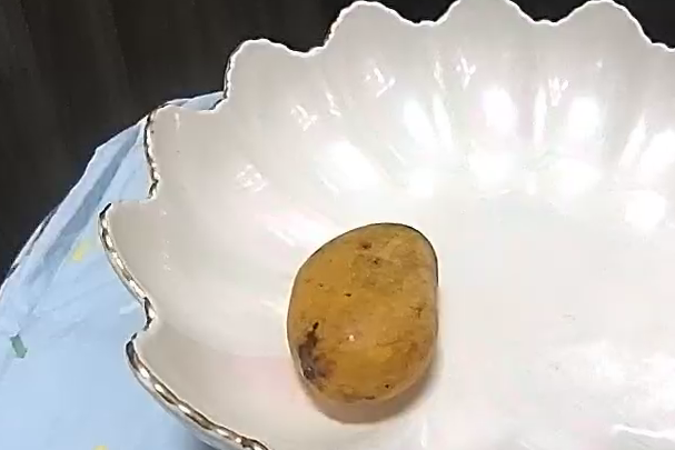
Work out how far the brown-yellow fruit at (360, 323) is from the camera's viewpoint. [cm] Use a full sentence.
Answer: The range from the camera to the brown-yellow fruit at (360, 323) is 19.5 centimeters.
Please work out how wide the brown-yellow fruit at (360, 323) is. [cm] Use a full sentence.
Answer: Side to side, the width of the brown-yellow fruit at (360, 323) is about 4.5 centimeters.
